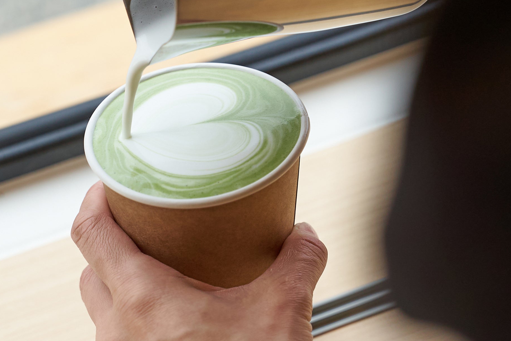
Seen from the camera, the spot at <453, 243> lies at a depth of 263 mm.
The white cup rim @ <209, 197> has a depth from the camera of 387 mm.
Along the camera's viewing axis, the kraft paper cup @ <209, 219> is 401 mm out.
The spot at <135, 283> has a depth from the camera of 409 mm.
From where the picture was taken, the spot at <50, 250> is about 564 mm away.
The camera sees the spot at <490, 136> at a depth of 253 mm.
From the white cup rim @ <209, 197> to the kraft paper cup @ <209, 219> it is 17 mm.
The spot at <135, 283> lies at a distance from the spot at <490, 136> of about 198 mm.
